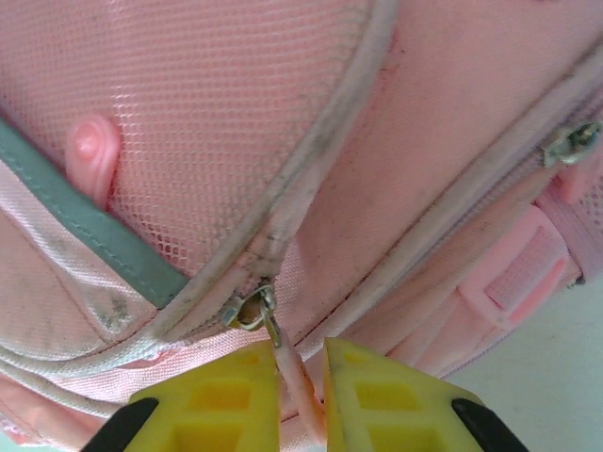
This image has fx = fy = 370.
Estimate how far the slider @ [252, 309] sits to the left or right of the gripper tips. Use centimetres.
Left by 1.2 cm.
